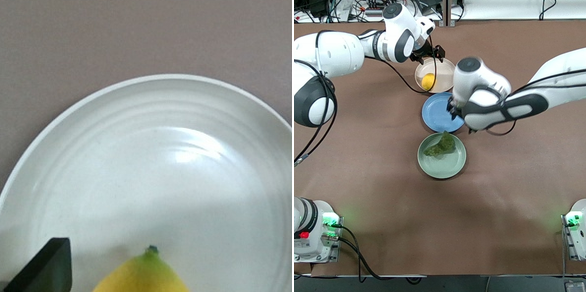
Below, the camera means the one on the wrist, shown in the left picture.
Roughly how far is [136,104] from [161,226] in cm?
7.5

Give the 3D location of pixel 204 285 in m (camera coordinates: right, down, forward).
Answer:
(0.036, 0.085, 0.237)

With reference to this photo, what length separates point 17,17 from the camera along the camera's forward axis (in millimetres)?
230

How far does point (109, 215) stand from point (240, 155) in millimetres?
88

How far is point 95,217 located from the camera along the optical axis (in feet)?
0.752

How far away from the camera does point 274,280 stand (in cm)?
24.3

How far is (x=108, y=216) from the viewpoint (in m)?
0.230

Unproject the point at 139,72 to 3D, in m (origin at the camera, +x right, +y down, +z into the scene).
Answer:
(-0.004, -0.046, 0.240)

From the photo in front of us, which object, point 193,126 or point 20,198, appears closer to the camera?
point 20,198

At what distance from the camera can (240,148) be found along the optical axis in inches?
9.42

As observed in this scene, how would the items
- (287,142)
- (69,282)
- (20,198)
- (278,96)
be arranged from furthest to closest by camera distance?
(278,96) → (287,142) → (20,198) → (69,282)

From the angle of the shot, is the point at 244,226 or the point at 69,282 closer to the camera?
the point at 69,282

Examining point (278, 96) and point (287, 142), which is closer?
point (287, 142)

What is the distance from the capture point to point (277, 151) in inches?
9.28

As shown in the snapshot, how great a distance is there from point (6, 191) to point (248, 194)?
140mm

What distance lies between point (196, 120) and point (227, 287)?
0.348ft

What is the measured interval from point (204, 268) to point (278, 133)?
95 mm

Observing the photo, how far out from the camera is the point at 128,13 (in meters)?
0.239

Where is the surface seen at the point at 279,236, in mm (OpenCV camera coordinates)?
(87, 59, 244)

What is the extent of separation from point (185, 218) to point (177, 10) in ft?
0.437

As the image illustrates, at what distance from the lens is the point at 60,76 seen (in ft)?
0.767

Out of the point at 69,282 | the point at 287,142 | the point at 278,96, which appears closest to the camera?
the point at 69,282

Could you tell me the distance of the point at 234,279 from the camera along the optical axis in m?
0.240
